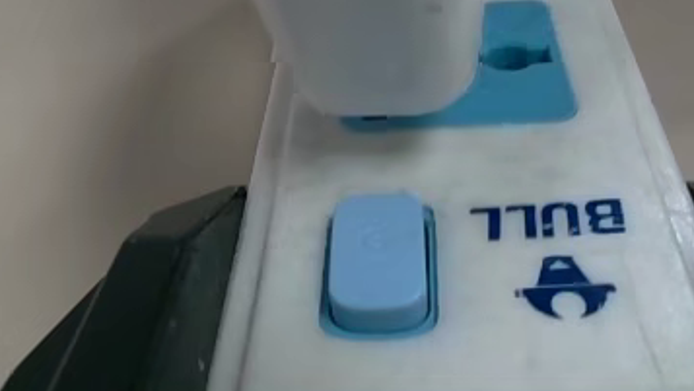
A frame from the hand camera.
### To push the blue switch away from the power strip, which side of the blue switch does my hand go on, left or right, from the camera's view?
right

### Which way does the power strip travel if it's shoved inward, toward the photo's middle, left or right?
left

